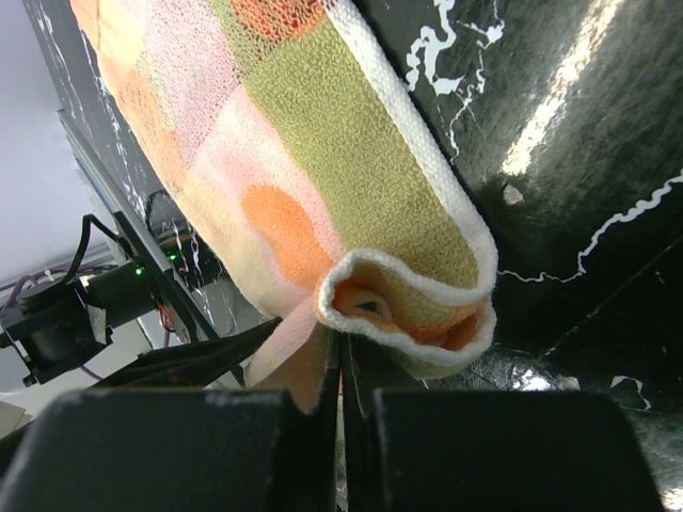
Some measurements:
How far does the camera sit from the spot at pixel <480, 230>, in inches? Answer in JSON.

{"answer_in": 3.8}

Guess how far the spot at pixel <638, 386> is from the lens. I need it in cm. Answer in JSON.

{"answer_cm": 8.6}

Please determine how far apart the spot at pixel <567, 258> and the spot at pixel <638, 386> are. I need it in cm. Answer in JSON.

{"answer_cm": 3.0}

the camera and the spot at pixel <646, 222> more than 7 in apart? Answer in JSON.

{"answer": false}

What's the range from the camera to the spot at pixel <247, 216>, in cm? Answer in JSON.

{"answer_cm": 15.6}

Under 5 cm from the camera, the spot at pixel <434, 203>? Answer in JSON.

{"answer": false}

